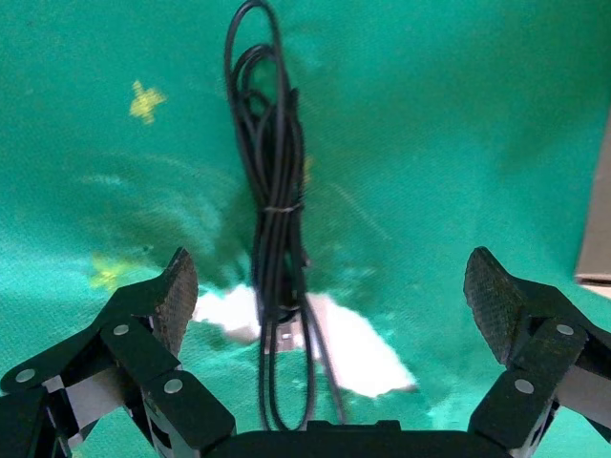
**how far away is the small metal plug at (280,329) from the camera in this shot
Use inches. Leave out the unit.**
8

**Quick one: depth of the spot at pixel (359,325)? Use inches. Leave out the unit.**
9

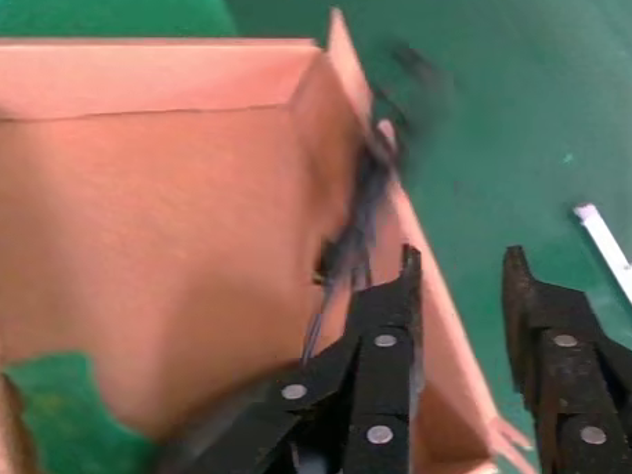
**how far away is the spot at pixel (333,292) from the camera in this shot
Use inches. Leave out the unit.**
15

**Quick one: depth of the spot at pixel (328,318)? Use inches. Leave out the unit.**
15

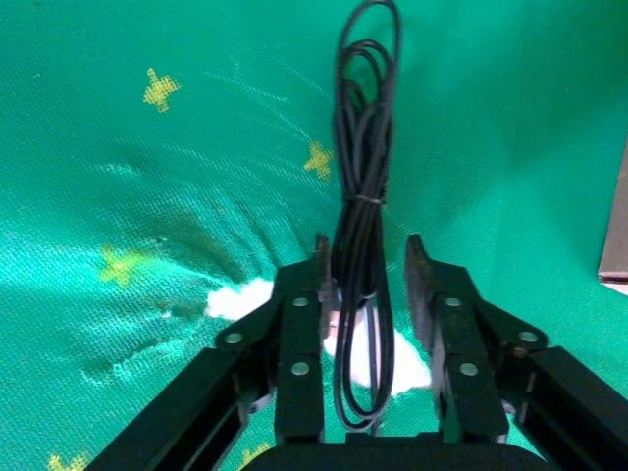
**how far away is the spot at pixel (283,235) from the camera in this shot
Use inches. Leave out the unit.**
7

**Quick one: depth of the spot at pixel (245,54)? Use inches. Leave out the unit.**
7

